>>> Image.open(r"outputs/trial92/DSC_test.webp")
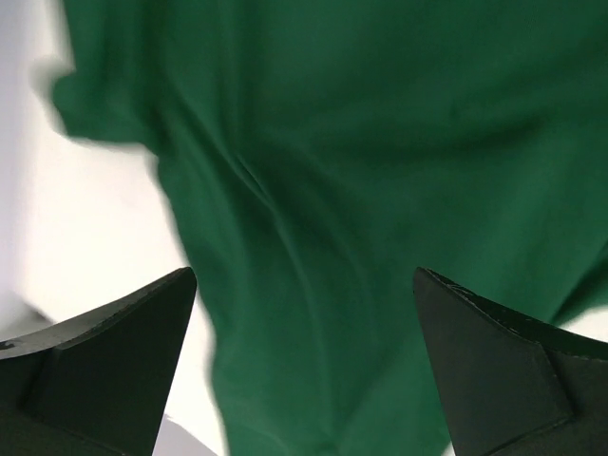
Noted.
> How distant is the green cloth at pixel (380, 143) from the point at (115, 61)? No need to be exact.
Around 19 centimetres
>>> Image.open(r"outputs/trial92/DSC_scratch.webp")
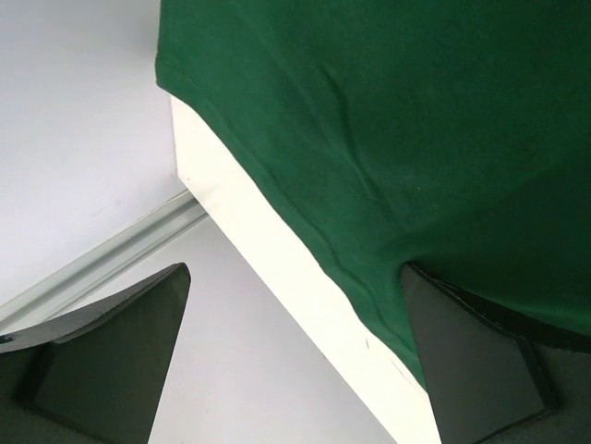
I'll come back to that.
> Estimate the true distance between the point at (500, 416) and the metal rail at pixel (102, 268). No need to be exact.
Around 35 centimetres
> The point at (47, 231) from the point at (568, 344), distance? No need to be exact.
Around 30 centimetres
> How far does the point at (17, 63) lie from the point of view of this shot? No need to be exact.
Around 15 centimetres
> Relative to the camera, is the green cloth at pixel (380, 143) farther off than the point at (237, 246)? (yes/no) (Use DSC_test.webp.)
No
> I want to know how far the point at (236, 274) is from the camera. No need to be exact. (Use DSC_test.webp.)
Around 29 centimetres
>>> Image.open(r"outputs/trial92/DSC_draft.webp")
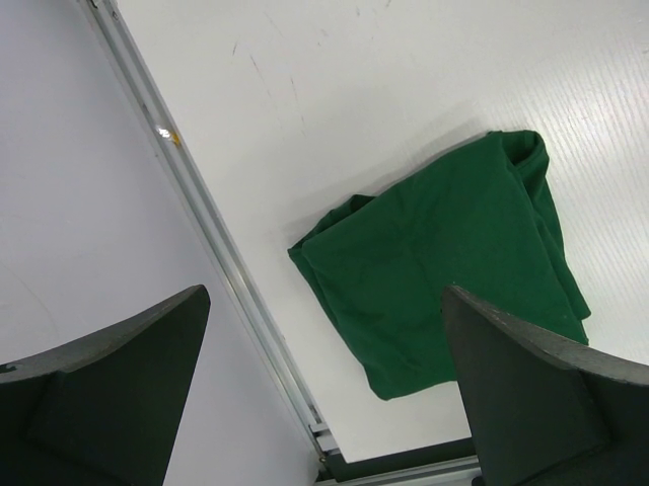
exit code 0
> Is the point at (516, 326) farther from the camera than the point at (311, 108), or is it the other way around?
The point at (311, 108)
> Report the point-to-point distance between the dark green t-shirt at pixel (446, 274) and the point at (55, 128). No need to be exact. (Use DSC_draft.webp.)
Around 41 centimetres
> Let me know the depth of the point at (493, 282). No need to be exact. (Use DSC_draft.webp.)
Around 36 centimetres
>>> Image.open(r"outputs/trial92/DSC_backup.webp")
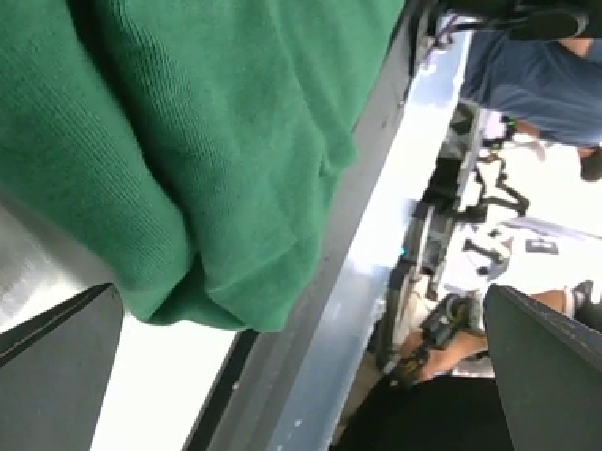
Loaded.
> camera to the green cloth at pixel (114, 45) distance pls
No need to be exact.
Around 9 centimetres
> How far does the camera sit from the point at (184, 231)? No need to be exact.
Around 14 centimetres
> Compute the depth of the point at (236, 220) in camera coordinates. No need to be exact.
Around 15 centimetres
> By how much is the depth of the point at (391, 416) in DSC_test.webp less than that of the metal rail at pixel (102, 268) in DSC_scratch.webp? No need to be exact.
6 centimetres
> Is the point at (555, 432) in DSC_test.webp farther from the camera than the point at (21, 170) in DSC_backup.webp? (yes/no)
No
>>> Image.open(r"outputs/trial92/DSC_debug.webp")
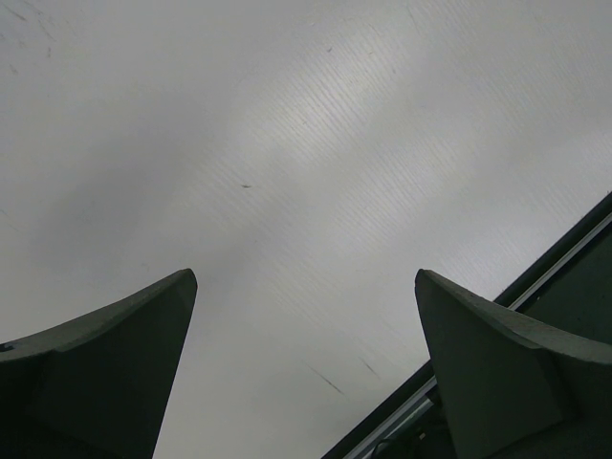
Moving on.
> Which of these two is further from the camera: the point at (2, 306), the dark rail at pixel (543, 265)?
The dark rail at pixel (543, 265)
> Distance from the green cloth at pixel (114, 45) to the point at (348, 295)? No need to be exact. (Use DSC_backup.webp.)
Around 52 centimetres
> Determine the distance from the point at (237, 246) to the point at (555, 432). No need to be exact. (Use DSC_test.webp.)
Around 23 centimetres
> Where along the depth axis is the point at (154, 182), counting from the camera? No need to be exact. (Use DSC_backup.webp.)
Around 12 centimetres
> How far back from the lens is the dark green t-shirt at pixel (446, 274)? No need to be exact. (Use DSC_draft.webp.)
Around 37 centimetres
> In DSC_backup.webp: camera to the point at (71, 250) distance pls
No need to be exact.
Around 16 centimetres
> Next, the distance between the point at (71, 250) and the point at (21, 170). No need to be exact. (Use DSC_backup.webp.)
Around 6 centimetres
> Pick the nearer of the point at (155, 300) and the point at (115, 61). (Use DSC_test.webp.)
The point at (155, 300)
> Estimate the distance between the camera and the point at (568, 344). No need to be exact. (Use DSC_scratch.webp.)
Around 7 centimetres
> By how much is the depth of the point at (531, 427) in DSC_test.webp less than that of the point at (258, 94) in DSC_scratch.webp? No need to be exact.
8 centimetres
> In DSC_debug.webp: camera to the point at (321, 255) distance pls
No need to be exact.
Around 35 centimetres
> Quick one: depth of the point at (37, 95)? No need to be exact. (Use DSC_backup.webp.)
Around 9 centimetres
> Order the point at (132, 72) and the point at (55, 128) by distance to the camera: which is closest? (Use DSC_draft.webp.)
The point at (55, 128)
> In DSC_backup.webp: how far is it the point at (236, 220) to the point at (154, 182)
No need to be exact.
Around 3 centimetres
